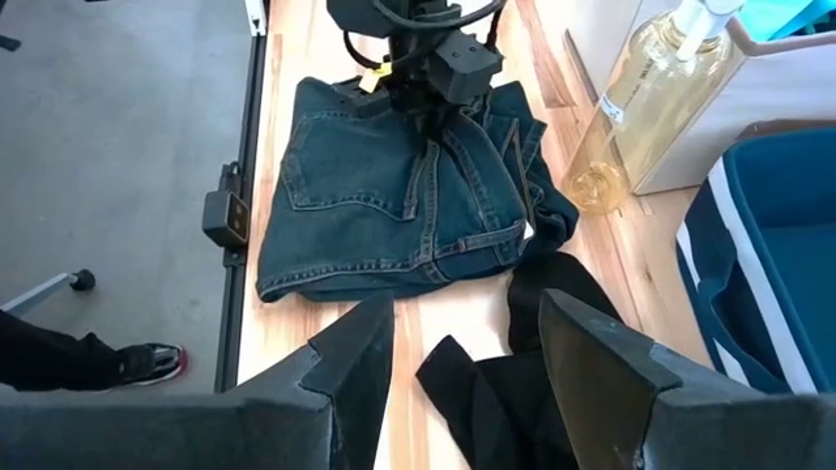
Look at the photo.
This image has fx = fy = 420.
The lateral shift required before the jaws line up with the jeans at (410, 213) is 0.9 in left.
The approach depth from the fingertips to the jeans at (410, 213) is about 12.2 in.
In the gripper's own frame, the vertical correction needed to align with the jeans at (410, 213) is 2.8 in down.
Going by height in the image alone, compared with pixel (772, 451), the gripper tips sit higher.
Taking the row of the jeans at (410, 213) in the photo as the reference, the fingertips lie below it.
